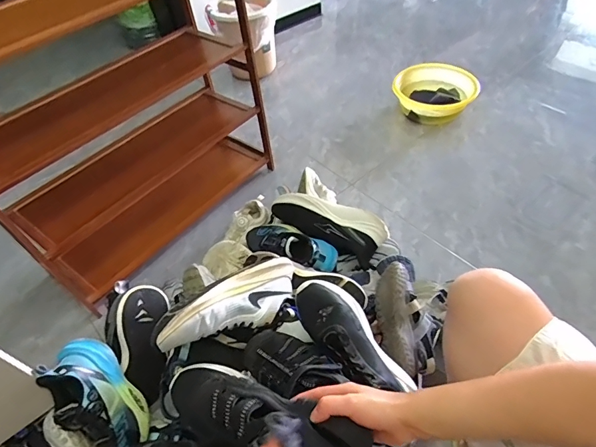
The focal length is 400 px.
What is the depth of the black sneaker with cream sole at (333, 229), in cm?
93.4
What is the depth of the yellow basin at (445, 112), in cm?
143.6
